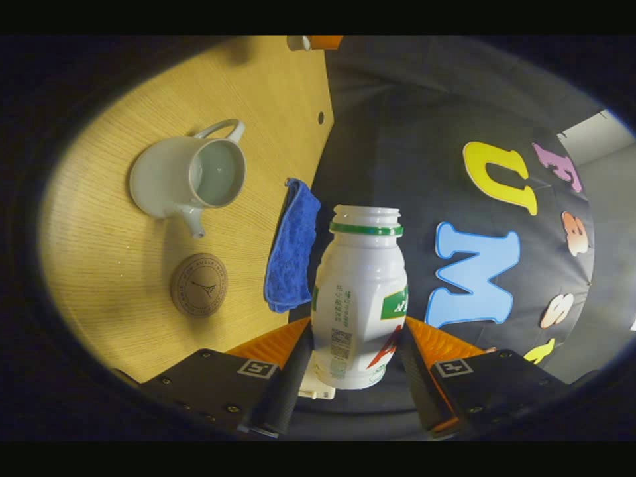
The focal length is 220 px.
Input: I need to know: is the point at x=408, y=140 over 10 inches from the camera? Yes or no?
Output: Yes.
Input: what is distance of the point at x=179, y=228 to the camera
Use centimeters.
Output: I'd estimate 16.6 centimeters.
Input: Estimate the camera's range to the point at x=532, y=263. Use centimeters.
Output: The depth is 39.6 centimeters.
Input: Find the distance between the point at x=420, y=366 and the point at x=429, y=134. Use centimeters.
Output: The distance is about 73.4 centimeters.
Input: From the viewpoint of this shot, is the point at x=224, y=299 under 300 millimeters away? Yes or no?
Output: Yes.
